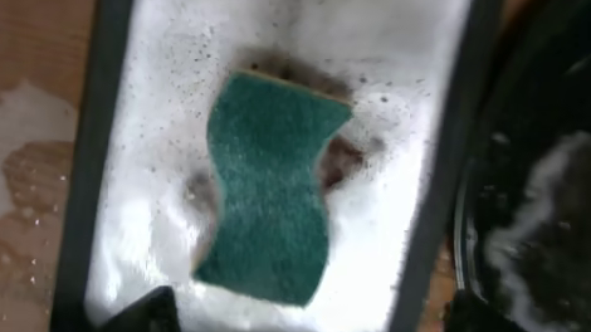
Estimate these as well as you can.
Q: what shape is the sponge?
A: it's a wavy shape with curved sides that pinch in at the middle.
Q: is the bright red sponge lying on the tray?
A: there's a sponge on the tray, but it's green, not red.
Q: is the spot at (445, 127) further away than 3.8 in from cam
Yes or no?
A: Yes.
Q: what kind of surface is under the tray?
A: it looks like a brown wooden surface with some water on it.
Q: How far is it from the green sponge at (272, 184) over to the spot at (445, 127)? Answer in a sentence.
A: It's about 4.2 in.
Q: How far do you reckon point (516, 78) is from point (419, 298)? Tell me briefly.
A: About 5.6 in.
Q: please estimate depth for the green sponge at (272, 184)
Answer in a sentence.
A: I'd estimate 8.4 in.
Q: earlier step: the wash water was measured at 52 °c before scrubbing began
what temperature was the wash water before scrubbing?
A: 52 °c
